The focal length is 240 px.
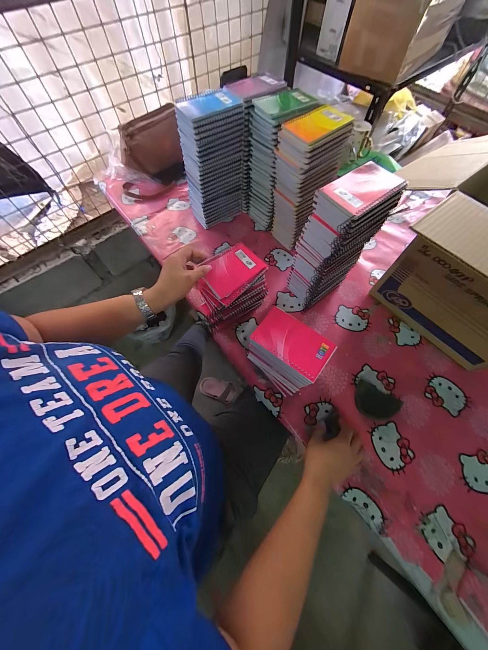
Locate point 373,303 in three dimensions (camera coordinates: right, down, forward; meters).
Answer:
(0.340, -0.056, 0.620)

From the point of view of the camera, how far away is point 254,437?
0.50 metres

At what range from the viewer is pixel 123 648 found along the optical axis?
0.13m

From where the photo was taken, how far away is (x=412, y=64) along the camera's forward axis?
2.607 ft

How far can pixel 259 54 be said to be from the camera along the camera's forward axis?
94.2cm

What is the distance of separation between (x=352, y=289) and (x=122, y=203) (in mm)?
790

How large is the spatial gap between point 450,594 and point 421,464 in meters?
0.18

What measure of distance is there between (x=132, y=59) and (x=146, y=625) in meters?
1.21

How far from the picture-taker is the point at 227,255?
1.691ft

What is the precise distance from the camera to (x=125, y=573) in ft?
0.51

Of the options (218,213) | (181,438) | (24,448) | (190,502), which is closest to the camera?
(24,448)

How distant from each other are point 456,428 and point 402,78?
43.08 inches

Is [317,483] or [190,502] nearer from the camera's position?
[190,502]

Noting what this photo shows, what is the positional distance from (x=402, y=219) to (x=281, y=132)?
49.9 cm

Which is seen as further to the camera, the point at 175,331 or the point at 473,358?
the point at 175,331

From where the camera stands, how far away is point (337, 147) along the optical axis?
0.51 m

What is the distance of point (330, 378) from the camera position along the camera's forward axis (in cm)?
53.9

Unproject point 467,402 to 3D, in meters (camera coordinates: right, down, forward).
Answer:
(0.480, 0.166, 0.510)

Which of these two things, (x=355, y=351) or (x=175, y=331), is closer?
(x=355, y=351)

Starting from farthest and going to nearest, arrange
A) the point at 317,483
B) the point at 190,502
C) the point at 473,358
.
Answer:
1. the point at 473,358
2. the point at 317,483
3. the point at 190,502

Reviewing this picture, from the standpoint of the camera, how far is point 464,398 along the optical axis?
1.685 feet

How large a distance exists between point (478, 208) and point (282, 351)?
35.8 centimetres

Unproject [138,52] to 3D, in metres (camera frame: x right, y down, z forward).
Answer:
(-0.327, -0.842, 0.733)
